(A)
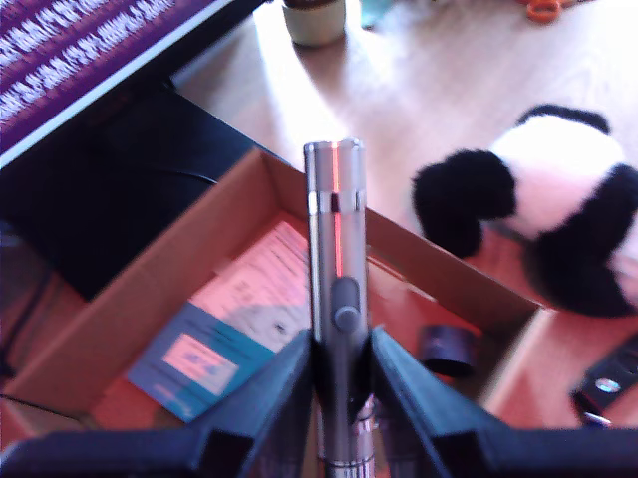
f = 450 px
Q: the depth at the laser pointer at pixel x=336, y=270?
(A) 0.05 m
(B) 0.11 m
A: B
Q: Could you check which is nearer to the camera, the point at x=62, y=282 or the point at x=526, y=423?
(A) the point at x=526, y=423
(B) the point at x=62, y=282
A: A
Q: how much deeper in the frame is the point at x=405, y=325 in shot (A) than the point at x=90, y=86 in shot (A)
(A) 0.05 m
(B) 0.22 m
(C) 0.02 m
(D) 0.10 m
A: A
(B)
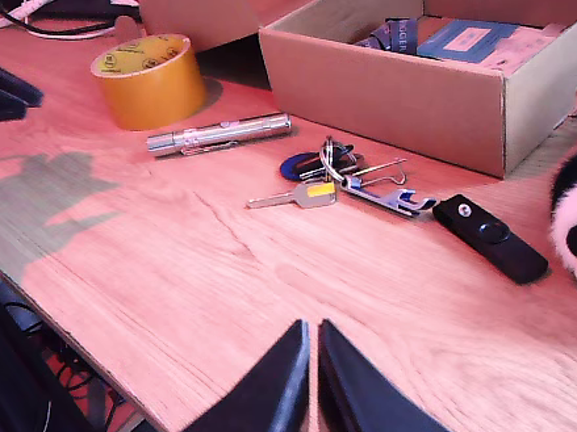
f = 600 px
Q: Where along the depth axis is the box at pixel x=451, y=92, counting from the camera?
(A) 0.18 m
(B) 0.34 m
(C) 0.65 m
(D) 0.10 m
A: B
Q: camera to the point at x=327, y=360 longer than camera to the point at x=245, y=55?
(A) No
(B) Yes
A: A
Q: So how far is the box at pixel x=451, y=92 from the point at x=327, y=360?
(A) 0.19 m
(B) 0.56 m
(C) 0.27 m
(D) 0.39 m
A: C
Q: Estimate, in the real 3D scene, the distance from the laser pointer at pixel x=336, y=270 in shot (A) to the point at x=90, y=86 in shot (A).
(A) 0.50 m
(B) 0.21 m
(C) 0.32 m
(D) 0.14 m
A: B
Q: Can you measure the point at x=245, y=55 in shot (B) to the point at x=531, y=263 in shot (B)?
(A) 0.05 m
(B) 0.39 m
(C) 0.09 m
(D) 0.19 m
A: B
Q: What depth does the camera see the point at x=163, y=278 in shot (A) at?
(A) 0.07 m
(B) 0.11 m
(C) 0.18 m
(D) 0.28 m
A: D
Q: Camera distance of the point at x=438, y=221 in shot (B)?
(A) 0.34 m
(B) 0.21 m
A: A
